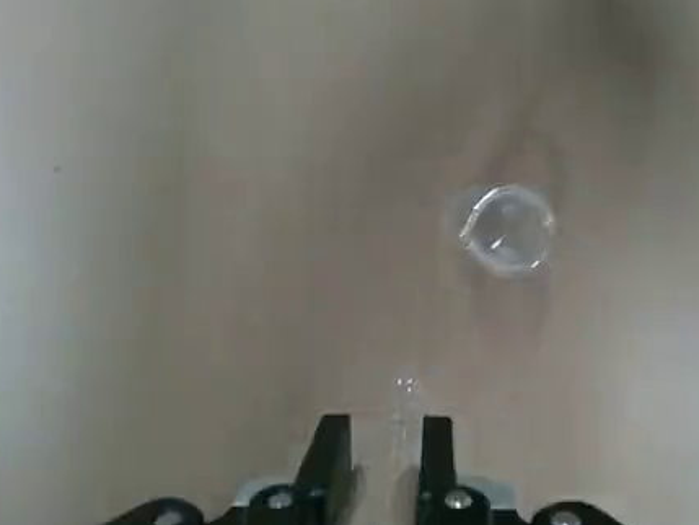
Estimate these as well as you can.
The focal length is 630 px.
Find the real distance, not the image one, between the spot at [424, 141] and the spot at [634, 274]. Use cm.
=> That's roughly 17.3 cm.
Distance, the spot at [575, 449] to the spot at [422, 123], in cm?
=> It's about 25.0 cm.
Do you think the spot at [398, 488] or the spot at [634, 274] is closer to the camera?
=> Looks like the spot at [398, 488].
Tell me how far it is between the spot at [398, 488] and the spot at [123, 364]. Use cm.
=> About 27.4 cm, straight-line.
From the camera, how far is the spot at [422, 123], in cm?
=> Around 38.6 cm.
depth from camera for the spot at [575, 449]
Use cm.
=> Looks like 43.3 cm.
